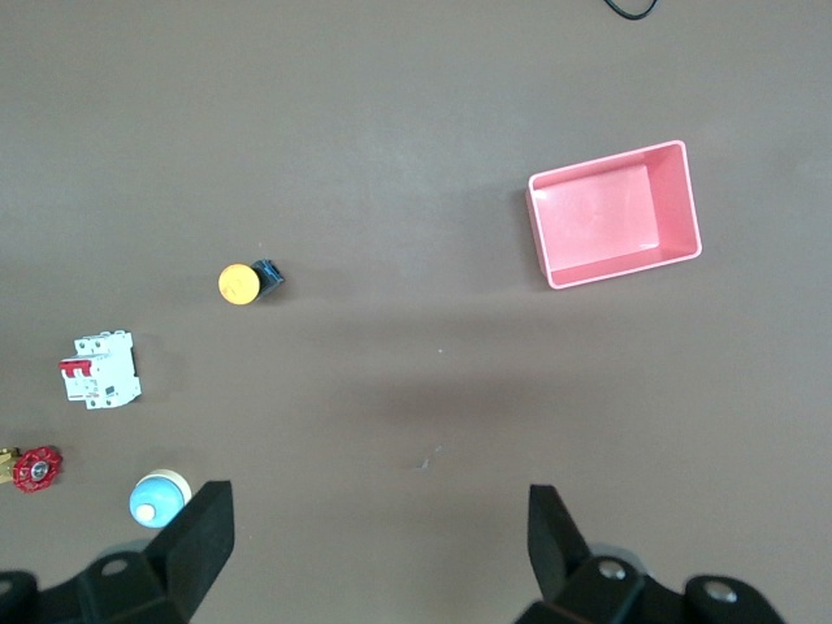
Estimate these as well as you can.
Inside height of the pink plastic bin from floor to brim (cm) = 6.1
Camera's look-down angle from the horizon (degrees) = 81
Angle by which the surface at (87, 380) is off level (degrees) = 10
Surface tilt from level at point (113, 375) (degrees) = 89
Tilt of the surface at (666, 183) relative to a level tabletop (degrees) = 82
